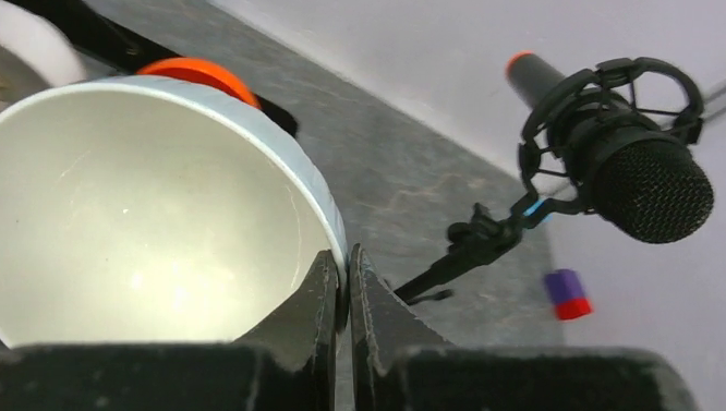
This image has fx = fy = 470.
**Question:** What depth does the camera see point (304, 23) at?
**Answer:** Approx. 58.9 centimeters

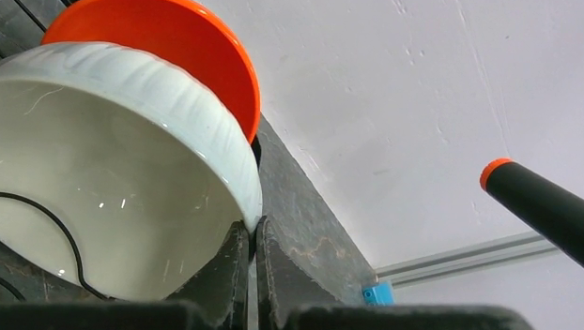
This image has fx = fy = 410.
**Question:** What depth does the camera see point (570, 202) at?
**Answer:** Approx. 27.9 centimeters

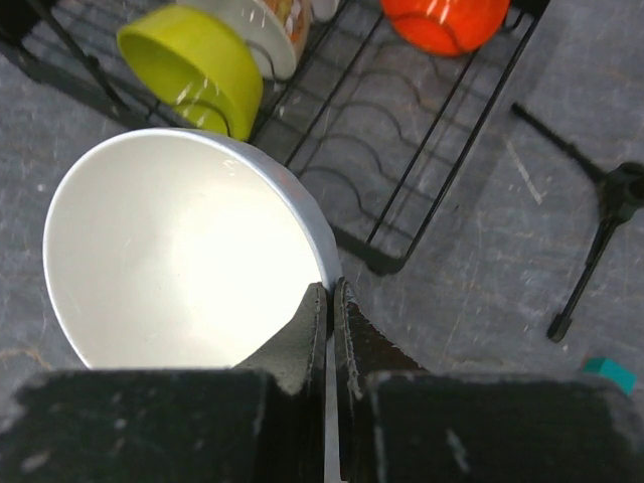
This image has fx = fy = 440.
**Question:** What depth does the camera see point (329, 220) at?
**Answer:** Approx. 36.7 centimeters

